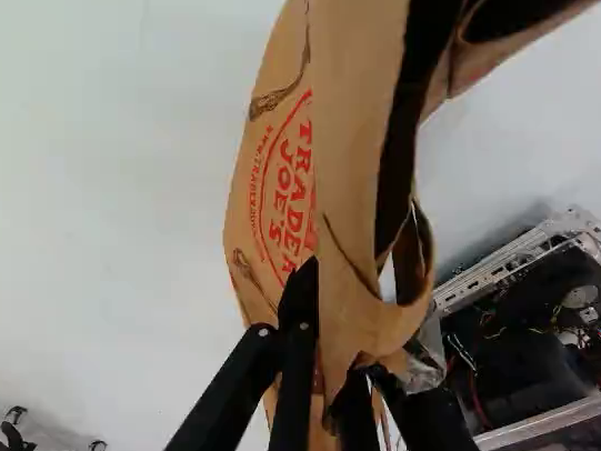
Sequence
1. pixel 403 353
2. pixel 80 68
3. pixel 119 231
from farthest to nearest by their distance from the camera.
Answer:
pixel 119 231
pixel 80 68
pixel 403 353

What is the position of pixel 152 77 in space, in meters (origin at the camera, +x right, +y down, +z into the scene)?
(-0.234, -0.236, 0.436)

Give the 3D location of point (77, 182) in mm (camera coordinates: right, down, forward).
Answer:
(-441, -86, 558)

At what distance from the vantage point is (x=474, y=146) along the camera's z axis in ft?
1.406

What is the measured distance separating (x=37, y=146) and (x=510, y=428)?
88.8cm

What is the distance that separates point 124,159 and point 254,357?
0.537m

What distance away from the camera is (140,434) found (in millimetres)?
1230

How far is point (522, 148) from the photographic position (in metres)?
0.421

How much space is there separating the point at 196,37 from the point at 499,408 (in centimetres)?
74.7

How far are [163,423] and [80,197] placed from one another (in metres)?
1.055

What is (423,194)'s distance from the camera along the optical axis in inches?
19.28

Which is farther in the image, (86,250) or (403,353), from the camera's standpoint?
(86,250)

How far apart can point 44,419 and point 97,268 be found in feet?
3.726

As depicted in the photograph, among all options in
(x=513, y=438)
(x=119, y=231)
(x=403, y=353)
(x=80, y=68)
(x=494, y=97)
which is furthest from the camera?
(x=119, y=231)

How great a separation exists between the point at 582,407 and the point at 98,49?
81.3cm

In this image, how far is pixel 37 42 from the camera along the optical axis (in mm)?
425

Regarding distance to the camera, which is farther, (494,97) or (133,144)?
(133,144)

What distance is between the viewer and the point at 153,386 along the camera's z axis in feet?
3.232

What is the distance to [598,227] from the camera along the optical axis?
0.360 metres

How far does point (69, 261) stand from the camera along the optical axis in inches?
26.80

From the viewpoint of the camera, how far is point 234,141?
0.478m

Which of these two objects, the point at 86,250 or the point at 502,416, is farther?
the point at 86,250

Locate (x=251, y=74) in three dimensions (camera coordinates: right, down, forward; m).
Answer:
(-0.076, -0.235, 0.417)
